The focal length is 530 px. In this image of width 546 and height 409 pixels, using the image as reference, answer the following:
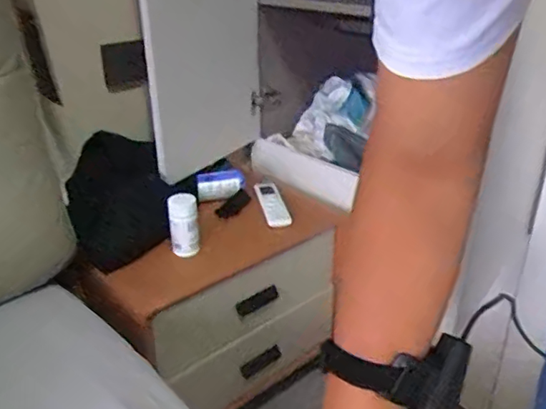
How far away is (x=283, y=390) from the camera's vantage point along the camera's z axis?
127.6cm

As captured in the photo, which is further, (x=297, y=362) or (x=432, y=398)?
(x=297, y=362)

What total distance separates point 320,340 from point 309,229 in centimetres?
26.1

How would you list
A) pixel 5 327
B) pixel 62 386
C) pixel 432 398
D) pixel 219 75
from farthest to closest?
pixel 219 75 > pixel 62 386 > pixel 5 327 > pixel 432 398

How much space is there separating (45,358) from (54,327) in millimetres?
57

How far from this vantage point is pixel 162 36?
3.264 feet

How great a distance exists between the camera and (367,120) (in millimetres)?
1337

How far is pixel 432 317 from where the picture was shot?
0.376 meters

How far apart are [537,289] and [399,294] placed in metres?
0.631

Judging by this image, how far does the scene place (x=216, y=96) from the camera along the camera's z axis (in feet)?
3.897

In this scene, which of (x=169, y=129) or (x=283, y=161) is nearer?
(x=169, y=129)

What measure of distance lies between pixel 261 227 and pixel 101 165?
0.371 m

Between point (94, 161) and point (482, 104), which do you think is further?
point (94, 161)

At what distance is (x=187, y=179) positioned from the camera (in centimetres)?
119.9

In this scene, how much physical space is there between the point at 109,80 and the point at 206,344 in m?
0.564

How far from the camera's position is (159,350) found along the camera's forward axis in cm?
94.4

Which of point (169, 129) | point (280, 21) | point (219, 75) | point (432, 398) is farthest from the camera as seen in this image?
point (280, 21)

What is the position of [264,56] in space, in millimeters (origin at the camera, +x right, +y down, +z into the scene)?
(-21, -366, 1315)

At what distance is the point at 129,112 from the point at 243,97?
281 millimetres

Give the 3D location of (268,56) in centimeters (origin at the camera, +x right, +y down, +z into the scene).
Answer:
(-1.1, -37.0, 133.1)

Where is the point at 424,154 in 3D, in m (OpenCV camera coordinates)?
(0.100, -0.033, 0.353)

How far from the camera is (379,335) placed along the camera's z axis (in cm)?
37.0

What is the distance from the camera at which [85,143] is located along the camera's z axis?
1.091 metres
